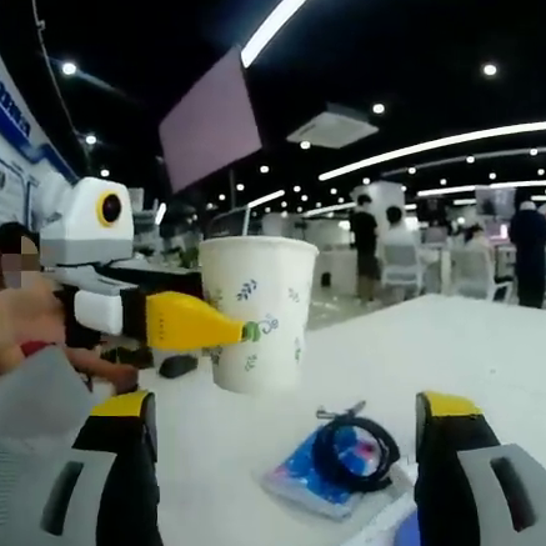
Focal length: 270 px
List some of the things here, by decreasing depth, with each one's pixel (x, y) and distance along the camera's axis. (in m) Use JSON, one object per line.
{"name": "white chair", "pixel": [404, 269], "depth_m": 2.735}
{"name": "white chair", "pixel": [472, 269], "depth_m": 2.050}
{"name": "black computer mouse", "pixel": [174, 366], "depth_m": 0.532}
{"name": "black coiled cable", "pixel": [325, 457], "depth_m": 0.240}
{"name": "blue plastic packet", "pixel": [296, 480], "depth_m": 0.207}

